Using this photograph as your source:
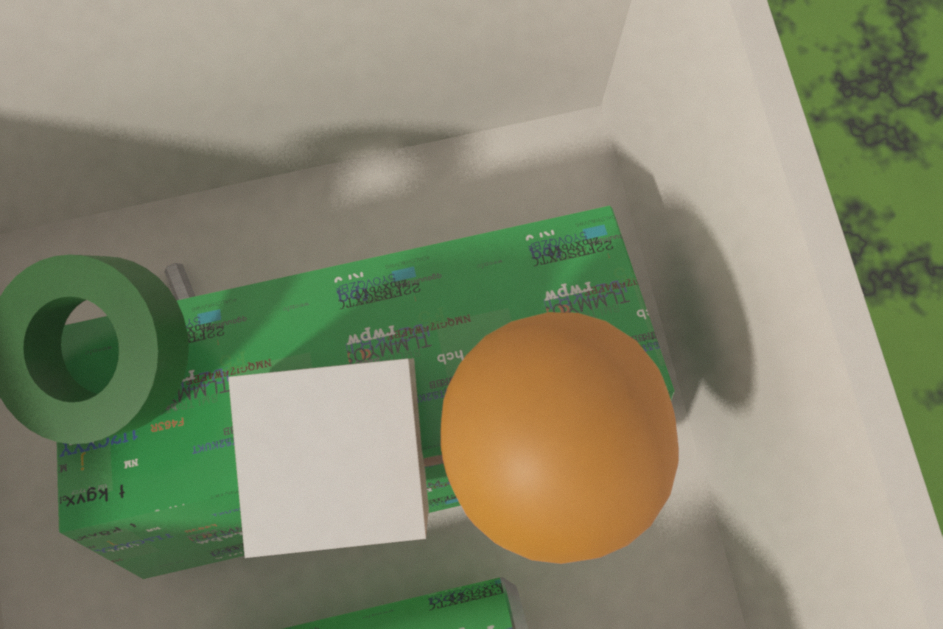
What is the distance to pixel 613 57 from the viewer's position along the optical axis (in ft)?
1.256

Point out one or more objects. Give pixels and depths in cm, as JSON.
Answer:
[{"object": "cube", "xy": [328, 457], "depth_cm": 26.7}]

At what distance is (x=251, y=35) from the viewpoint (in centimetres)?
30.9

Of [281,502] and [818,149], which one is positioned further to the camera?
[818,149]

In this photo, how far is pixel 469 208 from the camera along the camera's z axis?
41.6cm

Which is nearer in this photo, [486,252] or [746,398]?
[746,398]

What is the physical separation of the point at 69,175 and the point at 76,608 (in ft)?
0.552

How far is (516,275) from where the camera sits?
0.330 metres

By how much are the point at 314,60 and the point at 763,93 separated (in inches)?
6.20

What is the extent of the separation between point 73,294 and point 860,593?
9.34 inches

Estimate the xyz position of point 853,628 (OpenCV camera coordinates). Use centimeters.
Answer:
(10.3, 8.5, 26.3)

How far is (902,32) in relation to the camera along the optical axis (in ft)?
1.435

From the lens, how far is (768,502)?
0.313 m

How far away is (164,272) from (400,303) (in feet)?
0.430

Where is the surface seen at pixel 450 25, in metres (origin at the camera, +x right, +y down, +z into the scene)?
(-0.007, -0.098, 0.331)

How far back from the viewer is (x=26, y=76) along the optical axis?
0.994 feet

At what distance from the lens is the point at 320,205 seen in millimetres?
416

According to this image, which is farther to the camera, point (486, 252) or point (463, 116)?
point (463, 116)
